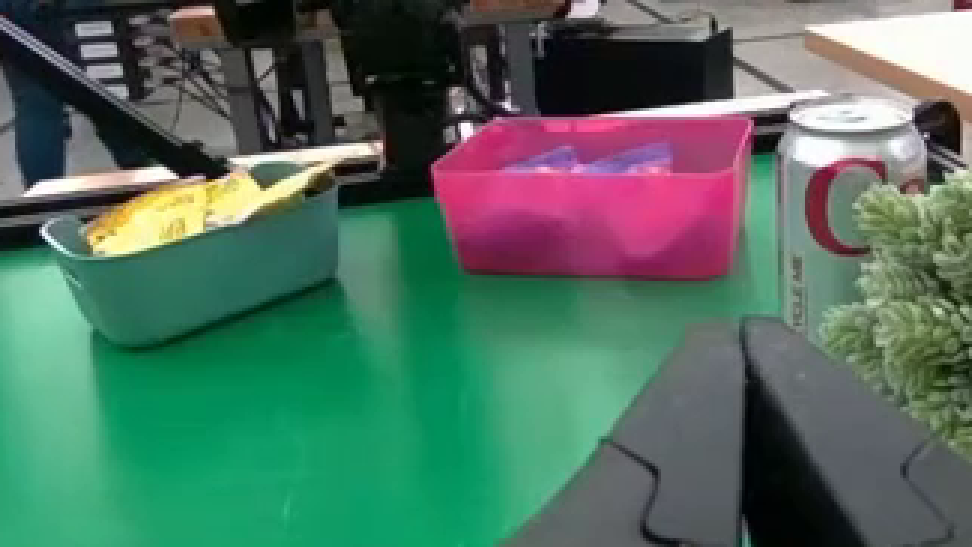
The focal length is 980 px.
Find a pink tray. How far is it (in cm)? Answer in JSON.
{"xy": [539, 225], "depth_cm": 58.8}
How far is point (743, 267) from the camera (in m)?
0.59
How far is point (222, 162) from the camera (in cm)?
72.4
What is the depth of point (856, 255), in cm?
42.6
